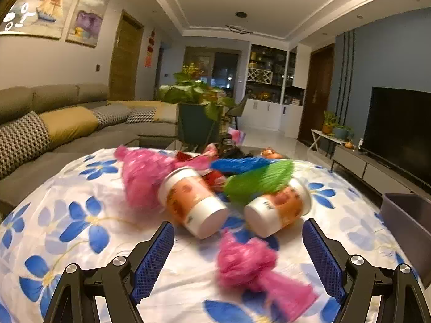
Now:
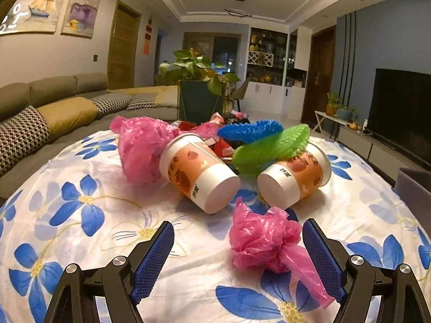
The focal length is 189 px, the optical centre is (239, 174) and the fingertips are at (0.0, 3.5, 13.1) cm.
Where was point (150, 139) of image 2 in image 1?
[150, 173]
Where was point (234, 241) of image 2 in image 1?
[221, 264]
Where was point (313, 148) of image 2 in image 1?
[295, 182]
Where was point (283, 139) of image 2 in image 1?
[268, 174]
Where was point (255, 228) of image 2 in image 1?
[238, 255]
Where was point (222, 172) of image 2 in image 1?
[213, 205]
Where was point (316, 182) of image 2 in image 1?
[297, 213]
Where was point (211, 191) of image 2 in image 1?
[202, 221]
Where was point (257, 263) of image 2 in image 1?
[238, 283]
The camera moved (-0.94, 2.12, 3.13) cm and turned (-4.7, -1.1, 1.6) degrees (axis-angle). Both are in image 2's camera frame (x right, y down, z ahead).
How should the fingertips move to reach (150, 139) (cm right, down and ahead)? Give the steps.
Same point in image 1: (150, 173)
Lens distortion: too large to triangulate
Depth ≈ 19.1 cm
Right of the camera ≈ -9.9 cm
Down from the camera ≈ -3.8 cm
From the fingertips = (right, down, depth) - fingertips = (-9.9, -3.8, 19.1) - (0.0, 3.5, 13.1) = (-9.9, -7.3, 6.0) cm
Would the fingertips close on that exact spot? no
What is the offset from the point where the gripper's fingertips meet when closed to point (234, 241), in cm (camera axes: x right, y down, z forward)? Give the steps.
Same point in image 1: (221, 264)
Lens distortion: small
With the camera's turn undone = (221, 264) rotated by (4.7, 1.1, -1.6) degrees = (227, 246)
Disparity in x = 227 - 234 = -7 px, too small to triangulate
Depth ≈ 14.8 cm
Right of the camera ≈ -0.4 cm
Down from the camera ≈ 5.5 cm
From the fingertips = (right, down, depth) - fingertips = (-0.4, 5.5, 14.8) - (0.0, 3.5, 13.1) = (-0.4, 2.0, 1.7) cm
Would the fingertips close on that exact spot? no
